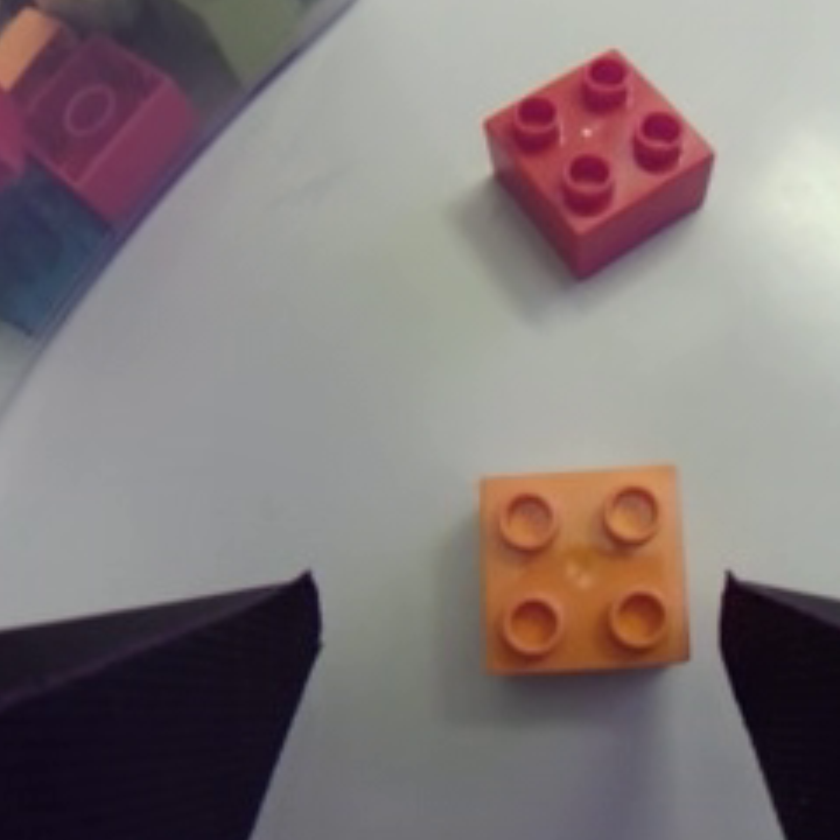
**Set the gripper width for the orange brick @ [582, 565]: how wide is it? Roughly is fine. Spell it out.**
three centimetres

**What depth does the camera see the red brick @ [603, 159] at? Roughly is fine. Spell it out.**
thirteen centimetres

